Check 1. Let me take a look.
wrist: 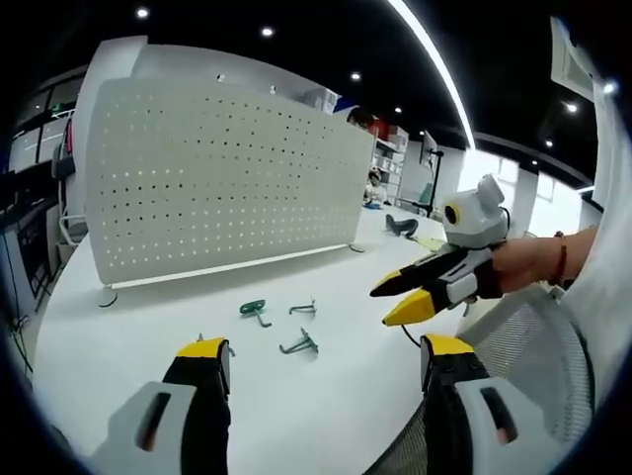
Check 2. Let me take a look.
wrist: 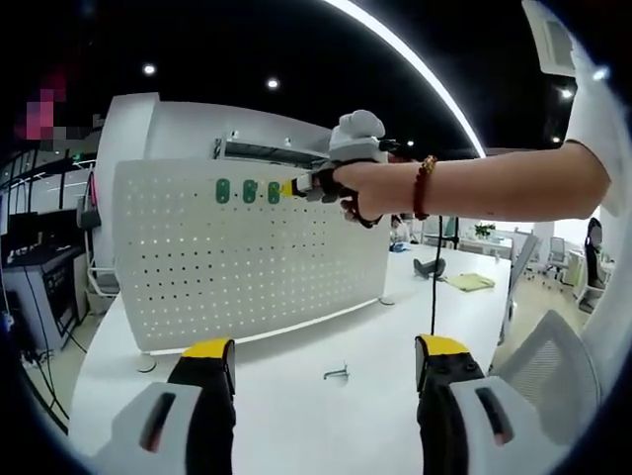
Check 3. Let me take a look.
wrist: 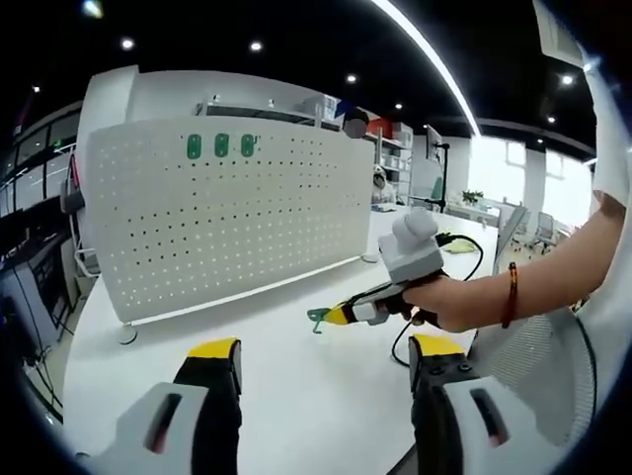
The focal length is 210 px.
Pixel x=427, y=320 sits 235 millimetres from the camera.
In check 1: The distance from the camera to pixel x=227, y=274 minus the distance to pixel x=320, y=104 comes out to -2069 millimetres.
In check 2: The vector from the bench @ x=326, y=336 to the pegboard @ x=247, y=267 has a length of 239 millimetres.
